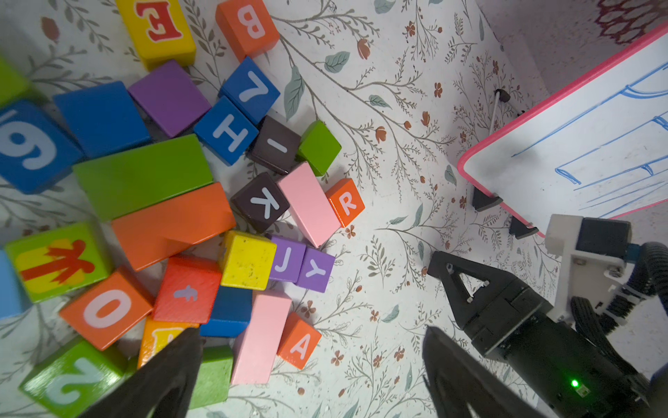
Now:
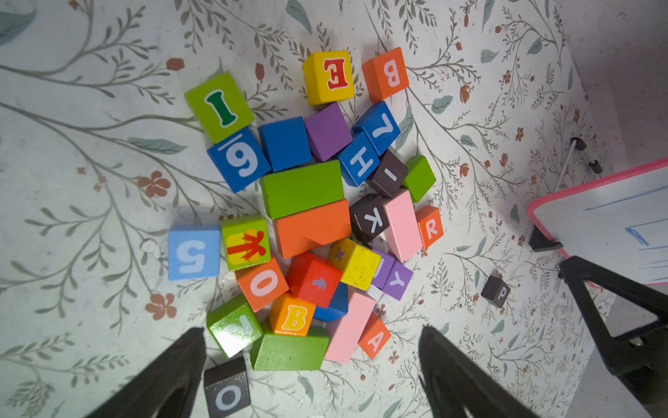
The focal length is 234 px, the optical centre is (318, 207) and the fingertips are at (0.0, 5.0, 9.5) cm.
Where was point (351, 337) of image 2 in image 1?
[268, 348]
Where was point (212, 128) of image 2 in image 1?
out of view
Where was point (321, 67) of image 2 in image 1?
[132, 12]
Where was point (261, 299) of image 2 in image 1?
[108, 330]
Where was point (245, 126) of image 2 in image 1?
[17, 97]
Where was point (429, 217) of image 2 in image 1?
[341, 190]
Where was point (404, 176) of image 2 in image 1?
[296, 146]
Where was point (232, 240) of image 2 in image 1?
[27, 260]
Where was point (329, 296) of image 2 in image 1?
[207, 307]
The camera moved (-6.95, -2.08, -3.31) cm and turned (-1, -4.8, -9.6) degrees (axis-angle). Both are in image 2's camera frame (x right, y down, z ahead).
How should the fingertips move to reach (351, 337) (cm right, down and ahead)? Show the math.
In image 1: (268, 348)
Lens distortion: small
Without the rotation = (268, 348) rotated by (1, 4.8, 9.6) degrees = (267, 332)
Disparity in x = 267 - 351 = -84 px
Pixels from centre = 267 - 318 = -51 px
Depth = (focal length · move right - pixels from centre · move ahead) / disparity = (234 · (-6.95) - (-51) · (-3.31)) / (-84) = (-1626.3 - 168.81) / (-84) = -1795.11 / (-84) = 21.4 cm
Right of the camera ≈ 3.1 cm
Down from the camera ≈ 11.2 cm
From the fingertips = (right, down, depth) - fingertips = (3.1, 11.2, 21.4) - (0.0, 5.0, 9.5) = (3.1, 6.2, 11.9) cm
Between the fingers? no
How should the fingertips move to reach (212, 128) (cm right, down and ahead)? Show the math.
In image 1: out of view, so can't triangulate
Depth ≈ 13.6 cm
Right of the camera ≈ -6.1 cm
Down from the camera ≈ -4.3 cm
From the fingertips = (right, down, depth) - fingertips = (-6.1, -4.3, 13.6) - (0.0, 5.0, 9.5) = (-6.1, -9.3, 4.1) cm
Between the fingers? no
